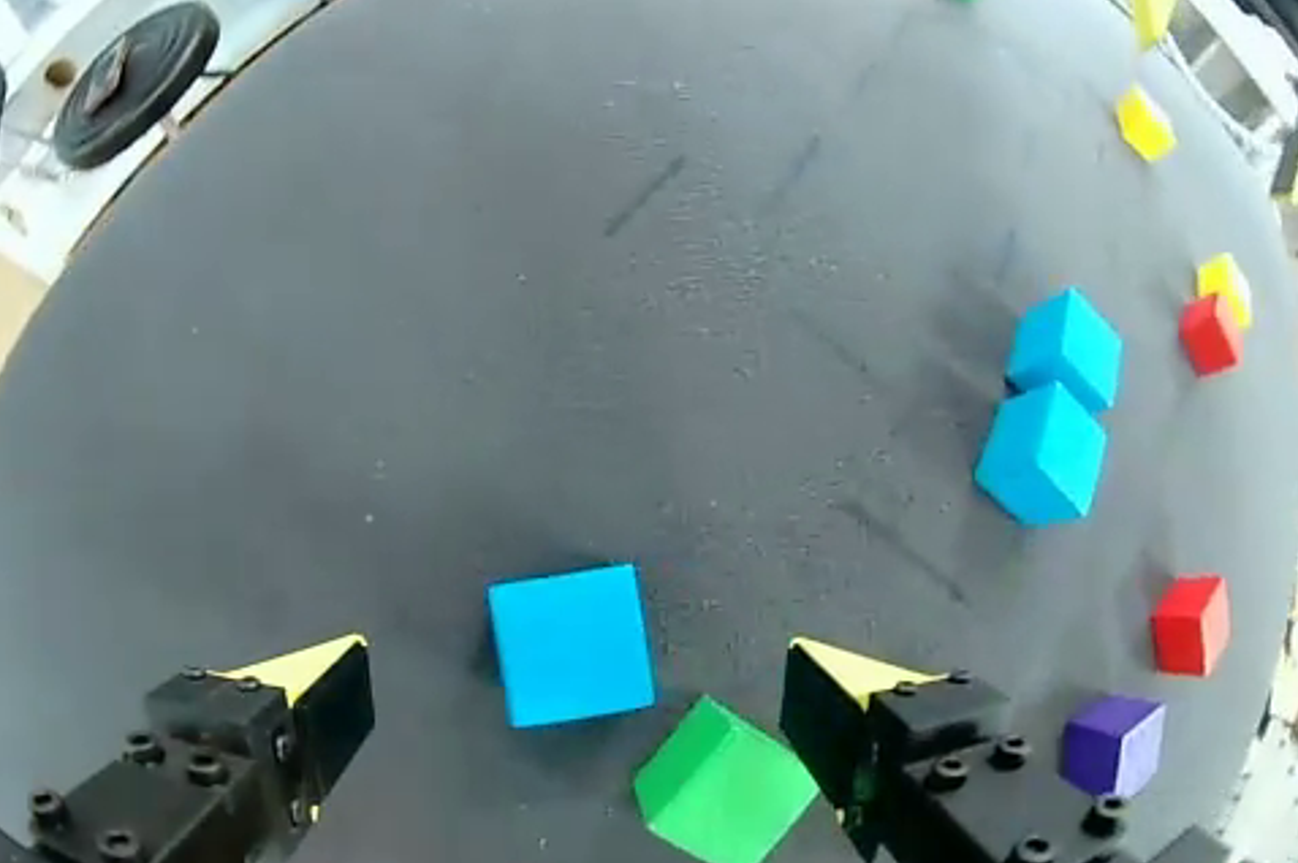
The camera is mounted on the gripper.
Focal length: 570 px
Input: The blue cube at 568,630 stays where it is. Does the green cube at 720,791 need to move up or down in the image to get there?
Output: Up
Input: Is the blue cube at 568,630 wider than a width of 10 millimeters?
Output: Yes
